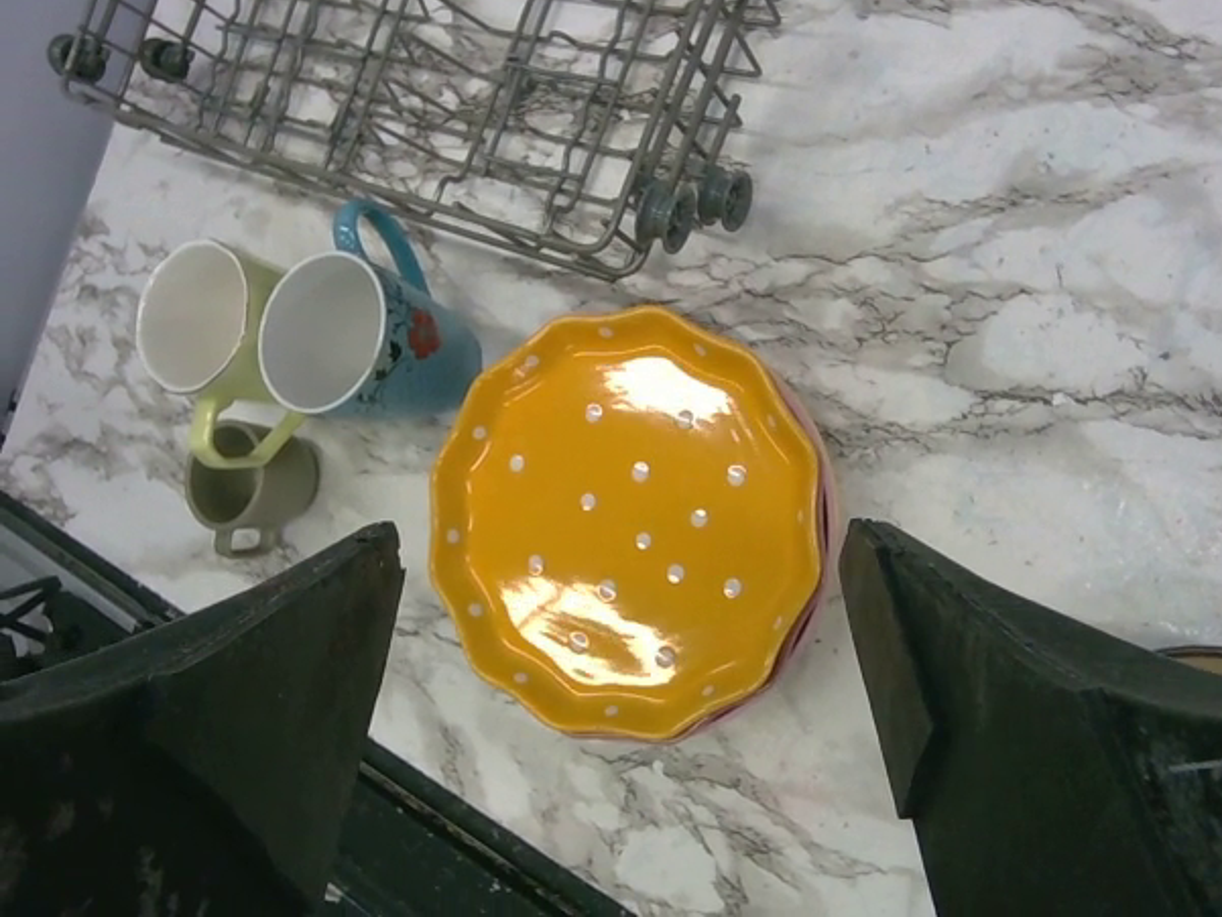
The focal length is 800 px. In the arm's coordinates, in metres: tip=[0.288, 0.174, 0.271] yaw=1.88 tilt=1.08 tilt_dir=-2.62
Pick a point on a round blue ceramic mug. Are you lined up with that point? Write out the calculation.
Round blue ceramic mug: at (354, 338)
Spot straight below the gripper: (825, 556)
Gap right in the picture ≈ -0.249 m
Gap up in the picture ≈ 0.124 m
Picture right, in the arm's axes = (cos(yaw), sin(yaw)) = (cos(1.88), sin(1.88)) = (-0.304, 0.953)
Picture up, in the arm's axes = (-sin(yaw), cos(yaw)) = (-0.953, -0.304)
Move = gap right · picture right + gap up · picture up = -0.249 · (-0.304, 0.953) + 0.124 · (-0.953, -0.304) = (-0.042, -0.275) m
Target = tip + move = (0.288, 0.174) + (-0.042, -0.275) = (0.246, -0.101) m
Length of the move = √((-0.042)² + (-0.275)²) = 0.278 m
Lined up (within 0.02 m)? 0.278 ≥ 0.02, so no
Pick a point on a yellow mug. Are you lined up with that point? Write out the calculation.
Yellow mug: at (206, 295)
Spot straight below the gripper: (825, 556)
Gap right in the picture ≈ -0.320 m
Gap up in the picture ≈ 0.146 m
Picture right, in the arm's axes = (cos(yaw), sin(yaw)) = (cos(1.88), sin(1.88)) = (-0.304, 0.953)
Picture up, in the arm's axes = (-sin(yaw), cos(yaw)) = (-0.953, -0.304)
Move = gap right · picture right + gap up · picture up = -0.320 · (-0.304, 0.953) + 0.146 · (-0.953, -0.304) = (-0.042, -0.349) m
Target = tip + move = (0.288, 0.174) + (-0.042, -0.349) = (0.246, -0.175) m
Length of the move = √((-0.042)² + (-0.349)²) = 0.352 m
Lined up (within 0.02 m)? 0.352 ≥ 0.02, so no
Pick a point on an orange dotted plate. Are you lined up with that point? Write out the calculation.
Orange dotted plate: at (625, 560)
Spot straight below the gripper: (825, 556)
Gap right in the picture ≈ -0.096 m
Gap up in the picture ≈ 0.001 m
Picture right, in the arm's axes = (cos(yaw), sin(yaw)) = (cos(1.88), sin(1.88)) = (-0.304, 0.953)
Picture up, in the arm's axes = (-sin(yaw), cos(yaw)) = (-0.953, -0.304)
Move = gap right · picture right + gap up · picture up = -0.096 · (-0.304, 0.953) + 0.001 · (-0.953, -0.304) = (0.028, -0.092) m
Target = tip + move = (0.288, 0.174) + (0.028, -0.092) = (0.316, 0.082) m
Length of the move = √(0.028² + (-0.092)²) = 0.096 m
Lined up (within 0.02 m)? 0.096 ≥ 0.02, so no
